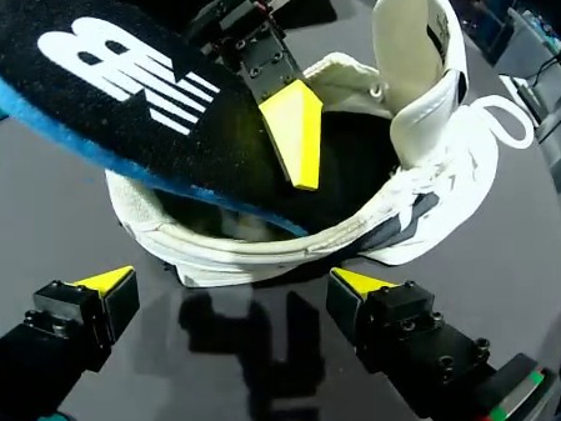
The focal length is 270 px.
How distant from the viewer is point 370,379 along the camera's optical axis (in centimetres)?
16.3

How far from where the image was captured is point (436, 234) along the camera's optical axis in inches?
6.57

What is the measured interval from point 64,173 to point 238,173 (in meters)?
0.245

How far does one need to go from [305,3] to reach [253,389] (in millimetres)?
462

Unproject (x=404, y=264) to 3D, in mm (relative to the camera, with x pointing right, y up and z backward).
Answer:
(99, -44, -191)

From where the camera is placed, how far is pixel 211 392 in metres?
0.156

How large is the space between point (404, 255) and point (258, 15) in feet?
0.580

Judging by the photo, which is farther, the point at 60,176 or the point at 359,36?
the point at 359,36

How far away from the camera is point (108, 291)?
7.3 centimetres

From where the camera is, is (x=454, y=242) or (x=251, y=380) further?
(x=454, y=242)

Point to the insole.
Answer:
[118,91]

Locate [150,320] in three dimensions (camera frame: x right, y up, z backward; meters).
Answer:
(-0.094, -0.087, -0.171)

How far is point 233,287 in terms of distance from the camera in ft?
0.601

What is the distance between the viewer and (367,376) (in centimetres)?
16.4

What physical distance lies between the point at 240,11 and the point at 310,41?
0.209m

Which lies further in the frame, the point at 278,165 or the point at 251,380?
the point at 251,380

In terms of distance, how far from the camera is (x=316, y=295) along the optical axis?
18.4cm

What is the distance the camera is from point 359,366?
6.56 inches
